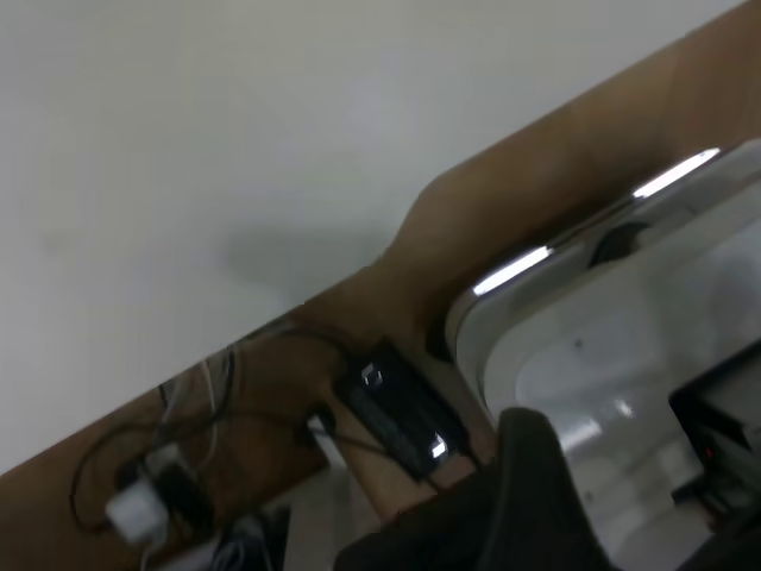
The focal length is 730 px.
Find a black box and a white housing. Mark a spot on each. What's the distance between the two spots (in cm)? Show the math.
Black box: pixel (404, 411), depth ≈ 133.1 cm
White housing: pixel (617, 334), depth ≈ 73.9 cm
Difference across the image ≈ 26.6 cm
Depth difference = 133.1 - 73.9 = 59.2 cm
Straight-line distance = sqrt(difference across the image^2 + depth difference^2) = sqrt(26.6^2 + 59.2^2) = 64.9 cm
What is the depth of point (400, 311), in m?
1.316
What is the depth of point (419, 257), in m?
1.304
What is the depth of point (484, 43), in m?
0.418
